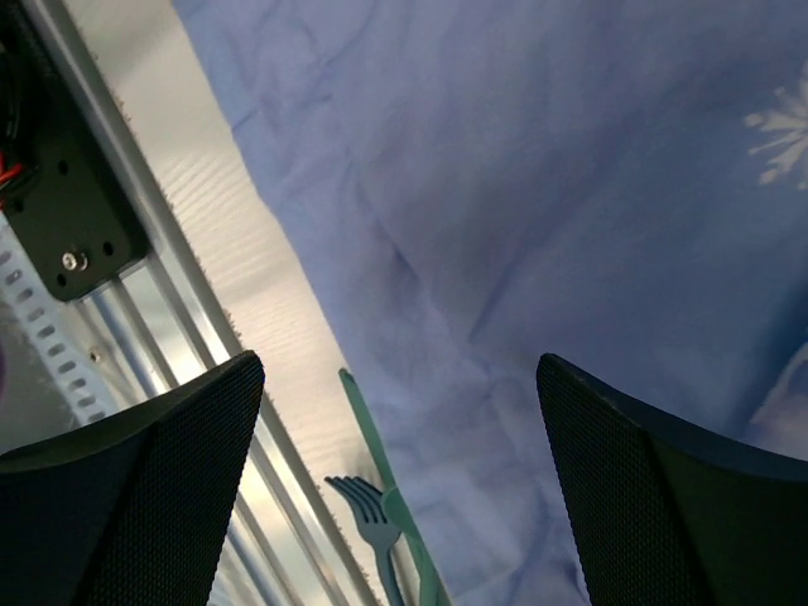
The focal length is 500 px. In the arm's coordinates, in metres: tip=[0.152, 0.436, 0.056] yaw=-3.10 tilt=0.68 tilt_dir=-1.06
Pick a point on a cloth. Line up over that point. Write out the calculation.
Cloth: pixel (503, 182)
Where the gripper would land: (435, 322)
Offset right in the image ~ 0.023 m
Offset up in the image ~ 0.052 m
Image right, in the arm's axes = (cos(yaw), sin(yaw)) = (cos(-3.10), sin(-3.10)) = (-0.999, -0.042)
Image up, in the arm's axes = (-sin(yaw), cos(yaw)) = (0.042, -0.999)
Move = offset right * image right + offset up * image up = 0.023 * (-0.999, -0.042) + 0.052 * (0.042, -0.999) = (-0.021, -0.053) m
Goal = tip + move = (0.152, 0.436) + (-0.021, -0.053) = (0.131, 0.383) m
Distance to move = sqrt((-0.021)**2 + (-0.053)**2) = 0.057 m
Already lined up (within 0.02 m)? 0.057 >= 0.02, so no
